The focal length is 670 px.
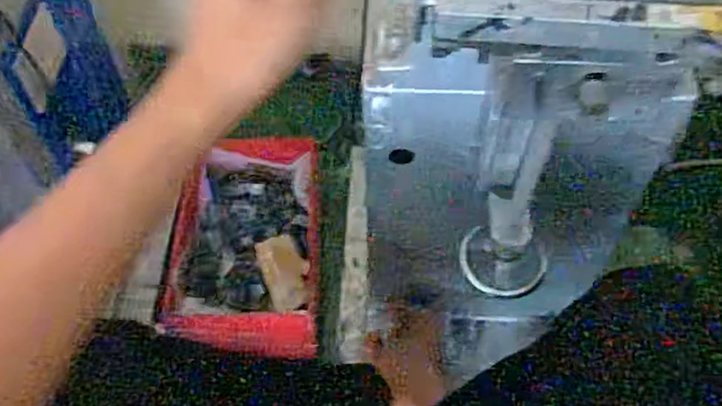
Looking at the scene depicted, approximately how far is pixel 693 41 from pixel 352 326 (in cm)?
82.7

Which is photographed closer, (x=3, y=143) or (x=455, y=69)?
(x=455, y=69)

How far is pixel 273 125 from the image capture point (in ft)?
4.148

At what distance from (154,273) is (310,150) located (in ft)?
1.171

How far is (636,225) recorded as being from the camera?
68.4 cm

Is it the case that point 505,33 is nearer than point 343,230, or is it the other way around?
point 505,33

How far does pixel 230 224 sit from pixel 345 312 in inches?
10.57

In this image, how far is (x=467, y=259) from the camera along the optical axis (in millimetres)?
750

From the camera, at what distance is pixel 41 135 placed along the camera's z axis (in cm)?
86.1

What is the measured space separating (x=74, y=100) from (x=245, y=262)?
406mm

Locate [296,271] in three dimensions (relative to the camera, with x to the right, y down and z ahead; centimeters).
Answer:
(-11.2, 11.7, 115.6)

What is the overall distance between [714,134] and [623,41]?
1.003ft

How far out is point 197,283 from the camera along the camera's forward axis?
1.171 m

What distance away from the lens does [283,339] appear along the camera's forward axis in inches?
41.29

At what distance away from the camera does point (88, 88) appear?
38.01 inches

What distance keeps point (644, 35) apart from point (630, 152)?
0.312 meters

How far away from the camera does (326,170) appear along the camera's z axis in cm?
122.7

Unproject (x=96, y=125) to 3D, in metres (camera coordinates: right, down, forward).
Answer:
(-0.389, -0.114, 0.983)

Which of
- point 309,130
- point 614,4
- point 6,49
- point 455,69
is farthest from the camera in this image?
point 309,130

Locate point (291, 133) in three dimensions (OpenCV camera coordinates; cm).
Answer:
(-13.1, -13.1, 126.1)

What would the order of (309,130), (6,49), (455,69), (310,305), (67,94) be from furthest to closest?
(309,130) → (310,305) → (67,94) → (6,49) → (455,69)

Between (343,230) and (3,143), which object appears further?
(343,230)

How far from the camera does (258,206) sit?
1233 mm
